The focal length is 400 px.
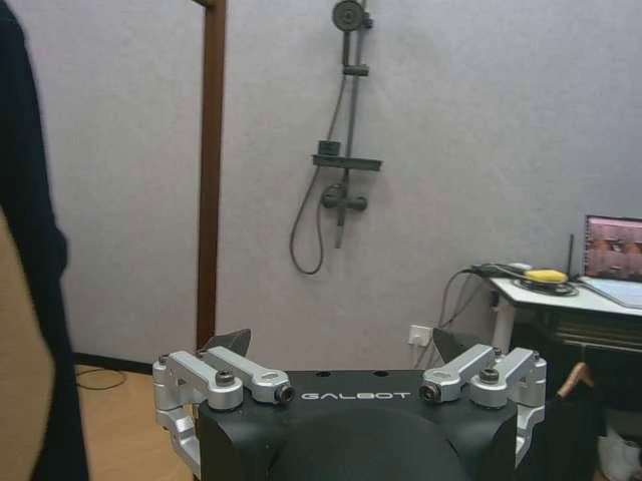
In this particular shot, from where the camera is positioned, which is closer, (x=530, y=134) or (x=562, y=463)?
(x=562, y=463)

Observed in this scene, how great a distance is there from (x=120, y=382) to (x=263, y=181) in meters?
1.178

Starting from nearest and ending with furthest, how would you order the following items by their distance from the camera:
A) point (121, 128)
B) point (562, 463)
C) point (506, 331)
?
point (562, 463), point (506, 331), point (121, 128)

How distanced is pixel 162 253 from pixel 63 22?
1105 mm

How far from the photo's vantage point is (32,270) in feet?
1.241

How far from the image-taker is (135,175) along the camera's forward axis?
181.6 cm

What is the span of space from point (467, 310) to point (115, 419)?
5.083ft

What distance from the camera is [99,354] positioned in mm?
1991

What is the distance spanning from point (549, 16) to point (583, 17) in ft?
0.403

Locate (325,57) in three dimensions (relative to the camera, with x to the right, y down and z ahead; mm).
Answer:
(10, -781, 1633)

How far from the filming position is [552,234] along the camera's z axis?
163.7 centimetres

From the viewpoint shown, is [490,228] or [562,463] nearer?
[562,463]

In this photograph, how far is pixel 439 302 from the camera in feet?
5.705

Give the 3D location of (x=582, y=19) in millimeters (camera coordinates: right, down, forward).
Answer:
(989, -865, 1498)

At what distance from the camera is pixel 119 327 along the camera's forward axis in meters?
1.951

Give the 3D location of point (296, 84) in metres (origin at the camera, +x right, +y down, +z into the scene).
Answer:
(-0.113, -0.680, 1.664)

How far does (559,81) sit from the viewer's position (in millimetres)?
1542

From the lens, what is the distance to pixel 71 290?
1923 mm

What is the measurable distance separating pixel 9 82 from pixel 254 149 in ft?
4.545

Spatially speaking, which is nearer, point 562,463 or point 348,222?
point 562,463

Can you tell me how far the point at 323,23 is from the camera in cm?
161.2

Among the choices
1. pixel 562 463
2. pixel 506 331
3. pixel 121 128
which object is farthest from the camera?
pixel 121 128

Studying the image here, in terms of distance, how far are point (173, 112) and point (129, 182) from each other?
385mm
